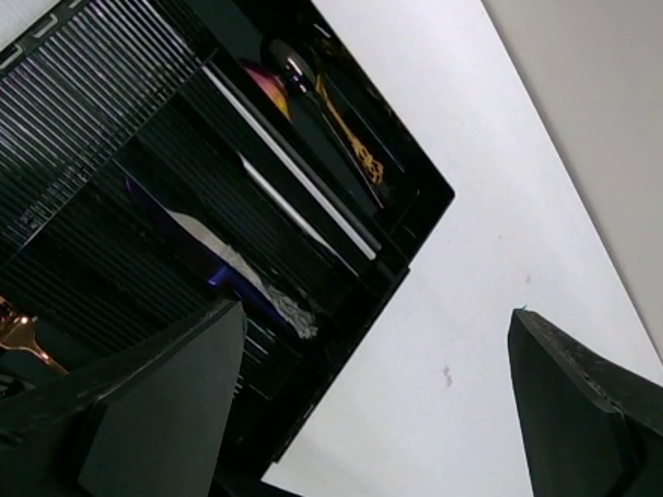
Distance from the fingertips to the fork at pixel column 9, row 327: 34.1 centimetres.
